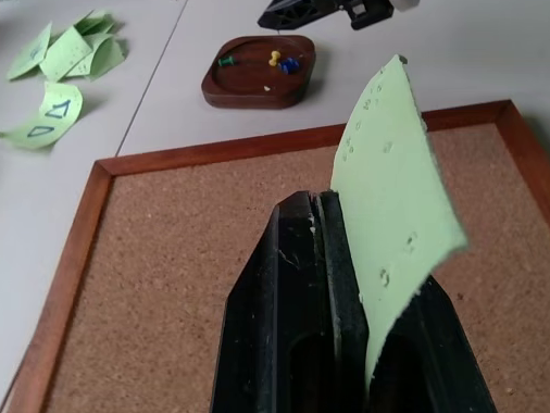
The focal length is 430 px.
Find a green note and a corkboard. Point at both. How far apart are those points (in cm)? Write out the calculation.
Green note: at (60, 108), depth ≈ 41.2 cm
Corkboard: at (178, 230), depth ≈ 26.7 cm
Gap in the image plane ≈ 17.9 cm
Depth gap = 41.2 - 26.7 = 14.5 cm
Distance = √(gap in the image plane² + depth gap²) = √(17.9² + 14.5²) = 23.0 cm
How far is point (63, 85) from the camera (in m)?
0.413
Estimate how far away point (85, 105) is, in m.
0.413
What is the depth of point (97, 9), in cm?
56.6
